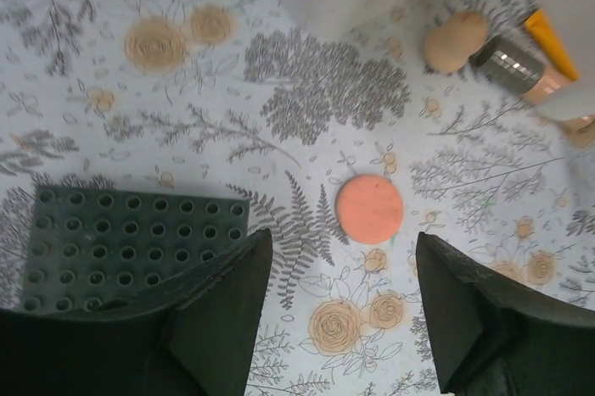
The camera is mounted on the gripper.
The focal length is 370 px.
If you convert top-origin pixel y to y-up coordinates using y' = height - y, which has the smaller y', the salmon-pink disc or the beige egg-shaped sponge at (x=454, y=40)? Answer: The salmon-pink disc.
In a top-to-bottom list of what's in the photo, would the salmon-pink disc be placed ahead of the beige egg-shaped sponge? Answer: No.
Turned upside down, would this picture show the beige egg-shaped sponge on the gripper's right? Answer: No.
If this photo were flipped horizontally, which side would the beige egg-shaped sponge be on, left or right? Answer: Left.
